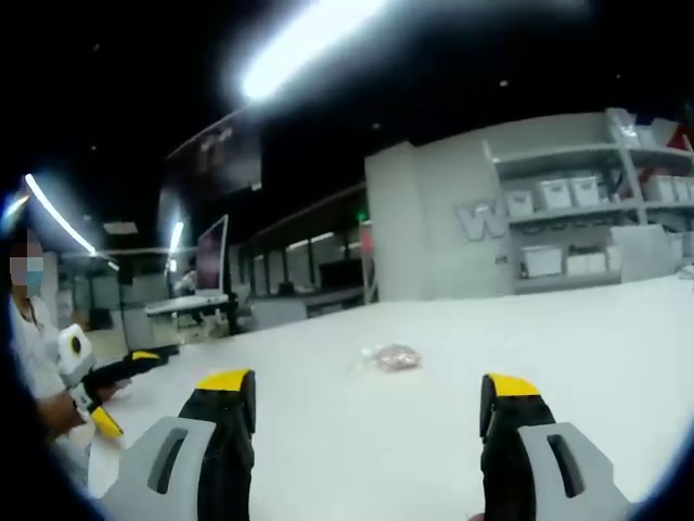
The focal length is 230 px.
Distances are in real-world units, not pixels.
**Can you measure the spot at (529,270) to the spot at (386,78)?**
Around 8.7 ft, point to point.

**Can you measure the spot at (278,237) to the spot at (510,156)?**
Around 14.3 ft, point to point.

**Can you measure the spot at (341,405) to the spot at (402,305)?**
Around 2.8 ft, point to point.

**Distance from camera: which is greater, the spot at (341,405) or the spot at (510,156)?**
The spot at (510,156), it's more distant.

